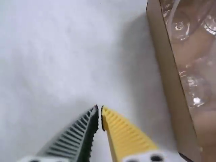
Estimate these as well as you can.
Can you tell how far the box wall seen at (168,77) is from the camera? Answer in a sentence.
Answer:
The box wall seen at (168,77) has a depth from the camera of 15.4 cm.
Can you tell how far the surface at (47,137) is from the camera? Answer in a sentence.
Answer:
The surface at (47,137) has a depth from the camera of 18.4 cm.
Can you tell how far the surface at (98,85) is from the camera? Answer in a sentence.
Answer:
The surface at (98,85) has a depth from the camera of 18.8 cm.
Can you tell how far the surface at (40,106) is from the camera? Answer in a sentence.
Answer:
The surface at (40,106) has a depth from the camera of 19.0 cm.
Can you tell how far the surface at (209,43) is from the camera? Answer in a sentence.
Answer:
The surface at (209,43) has a depth from the camera of 17.2 cm.
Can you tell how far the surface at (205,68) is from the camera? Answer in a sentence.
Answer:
The surface at (205,68) has a depth from the camera of 17.2 cm.
